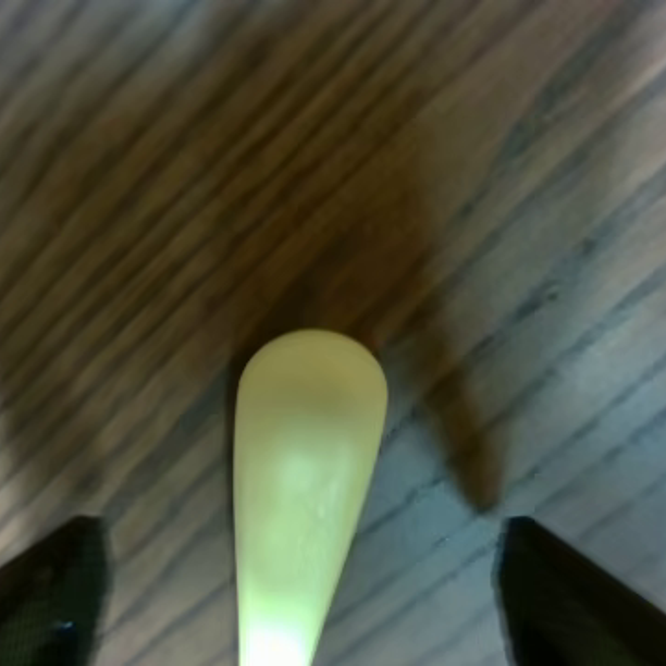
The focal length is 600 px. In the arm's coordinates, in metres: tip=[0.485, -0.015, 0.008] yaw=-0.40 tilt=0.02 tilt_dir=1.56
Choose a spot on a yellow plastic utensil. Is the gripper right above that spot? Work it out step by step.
Yellow plastic utensil: at (311, 394)
Spot straight below the gripper: (291, 547)
Error right in the picture ≈ 0.003 m
Error up in the picture ≈ 0.027 m
Picture right, in the arm's axes = (cos(yaw), sin(yaw)) = (cos(-0.40), sin(-0.40)) = (0.921, -0.389)
Picture up, in the arm's axes = (-sin(yaw), cos(yaw)) = (0.389, 0.921)
Move = error right · picture right + error up · picture up = 0.003 · (0.921, -0.389) + 0.027 · (0.389, 0.921) = (0.013, 0.024) m
Goal = tip + move = (0.485, -0.015) + (0.013, 0.024) = (0.498, 0.009) m
Distance to move = √(0.013² + 0.024²) = 0.027 m
Lined up (within 0.02 m)? 0.027 ≥ 0.02, so no
